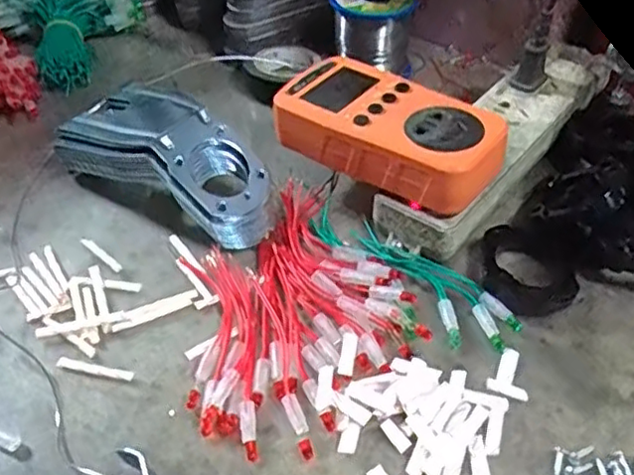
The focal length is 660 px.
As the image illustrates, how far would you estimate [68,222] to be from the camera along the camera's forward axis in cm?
40.0

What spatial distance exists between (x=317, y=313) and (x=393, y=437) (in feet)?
0.248

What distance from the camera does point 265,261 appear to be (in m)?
0.370

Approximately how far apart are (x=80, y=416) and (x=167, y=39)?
337mm

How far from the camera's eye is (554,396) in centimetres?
31.6

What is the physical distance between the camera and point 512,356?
1.078 feet

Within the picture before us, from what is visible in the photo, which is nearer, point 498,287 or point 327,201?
point 498,287

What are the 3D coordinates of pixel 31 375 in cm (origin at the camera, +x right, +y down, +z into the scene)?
(-14.2, 6.8, 32.7)

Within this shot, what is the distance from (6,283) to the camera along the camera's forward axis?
36.5 cm

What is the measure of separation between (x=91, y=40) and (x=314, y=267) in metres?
0.297

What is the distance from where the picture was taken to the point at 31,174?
43.4 centimetres

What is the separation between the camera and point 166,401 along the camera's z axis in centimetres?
31.6

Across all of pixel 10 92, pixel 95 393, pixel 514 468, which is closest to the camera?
pixel 514 468

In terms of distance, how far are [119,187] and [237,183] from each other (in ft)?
0.256

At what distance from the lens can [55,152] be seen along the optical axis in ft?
1.387

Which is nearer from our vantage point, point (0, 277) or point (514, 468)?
point (514, 468)

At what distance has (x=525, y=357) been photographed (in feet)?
1.081

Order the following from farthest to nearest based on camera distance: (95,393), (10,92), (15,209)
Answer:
1. (10,92)
2. (15,209)
3. (95,393)

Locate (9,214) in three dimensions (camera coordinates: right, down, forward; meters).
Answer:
(-0.191, -0.014, 0.408)

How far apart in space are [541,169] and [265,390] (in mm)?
232

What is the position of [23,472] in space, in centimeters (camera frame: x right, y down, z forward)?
(-13.1, 10.4, 29.3)

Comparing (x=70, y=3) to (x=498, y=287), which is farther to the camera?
(x=70, y=3)

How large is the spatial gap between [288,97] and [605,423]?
0.777 ft
